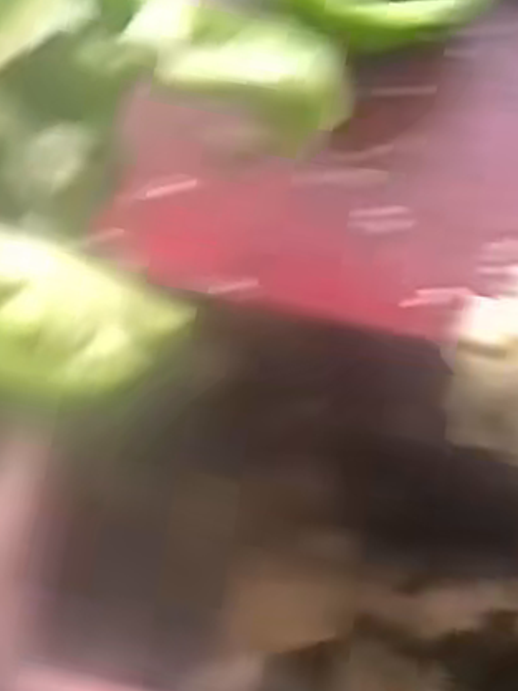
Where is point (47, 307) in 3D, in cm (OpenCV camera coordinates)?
(-4.6, -0.8, 26.3)

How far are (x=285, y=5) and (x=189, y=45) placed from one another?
17.6 centimetres

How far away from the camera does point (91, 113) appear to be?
11.31 inches

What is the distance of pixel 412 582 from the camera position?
26.00 inches

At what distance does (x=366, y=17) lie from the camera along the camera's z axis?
1.473 ft

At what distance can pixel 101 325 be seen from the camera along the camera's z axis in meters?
0.266

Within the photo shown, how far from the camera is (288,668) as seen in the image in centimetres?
57.7

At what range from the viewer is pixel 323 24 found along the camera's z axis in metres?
0.451

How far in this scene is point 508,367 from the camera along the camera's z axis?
359 mm

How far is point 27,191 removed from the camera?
29.2 cm

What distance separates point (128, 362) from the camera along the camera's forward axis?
0.266 metres

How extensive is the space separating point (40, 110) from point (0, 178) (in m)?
0.019

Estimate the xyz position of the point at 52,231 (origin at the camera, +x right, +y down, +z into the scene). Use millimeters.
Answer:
(-51, -28, 304)

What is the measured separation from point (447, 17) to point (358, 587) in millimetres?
332

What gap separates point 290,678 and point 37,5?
0.383 metres

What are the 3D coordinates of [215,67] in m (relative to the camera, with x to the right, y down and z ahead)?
(-0.010, -0.066, 0.289)
